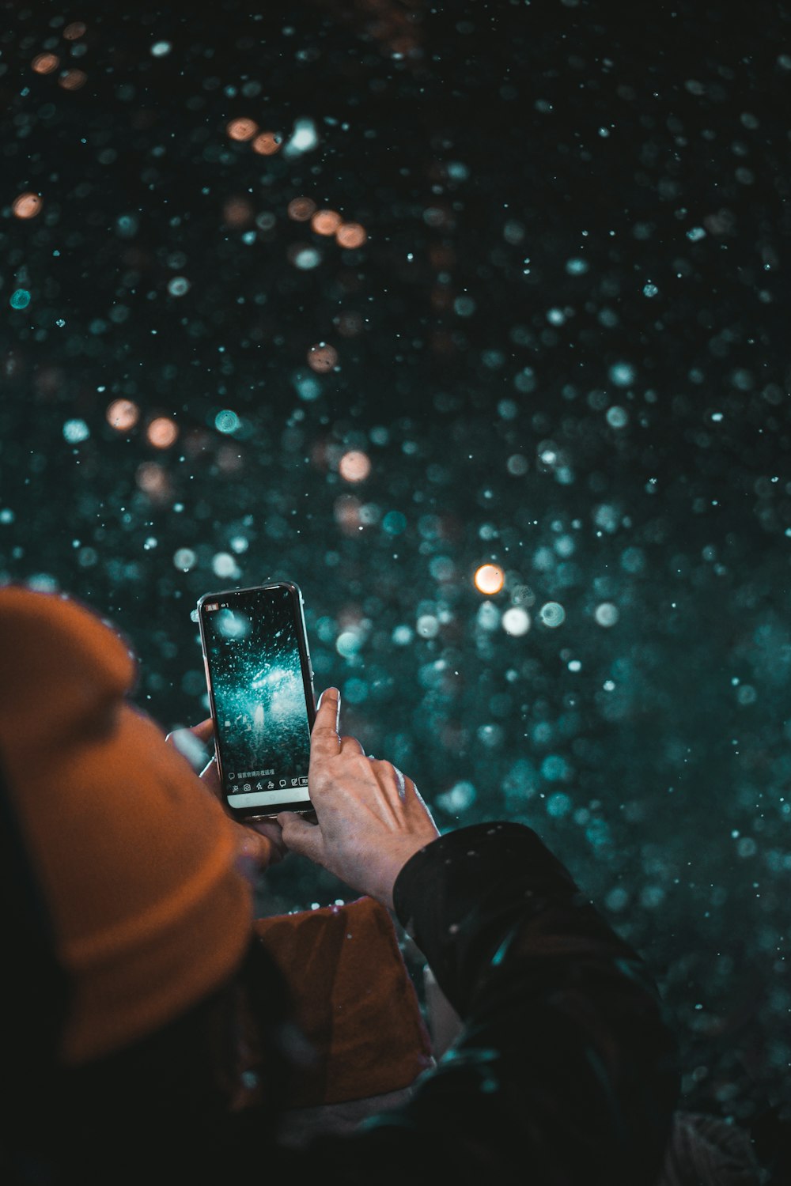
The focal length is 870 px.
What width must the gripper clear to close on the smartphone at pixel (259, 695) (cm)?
Around 6.8 cm across.

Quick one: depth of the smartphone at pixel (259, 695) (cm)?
Somewhere near 58.3 cm.

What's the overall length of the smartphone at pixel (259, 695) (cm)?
I'd say 15.3 cm.

